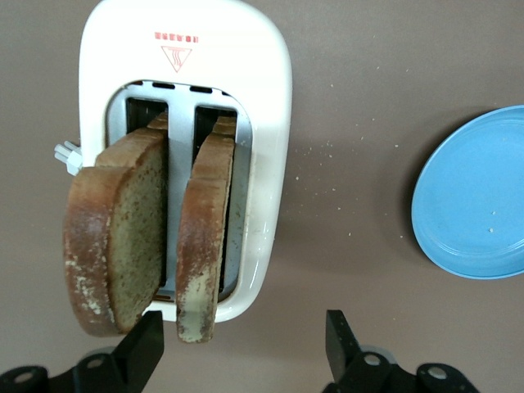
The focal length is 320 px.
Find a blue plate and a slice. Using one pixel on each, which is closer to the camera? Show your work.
Blue plate: pixel (468, 198), depth ≈ 36.1 cm
Slice: pixel (205, 205), depth ≈ 13.8 cm
Compare the depths: 13.8 < 36.1
Closer: slice
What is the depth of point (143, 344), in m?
0.129
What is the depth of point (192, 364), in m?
0.461
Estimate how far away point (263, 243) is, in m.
0.215
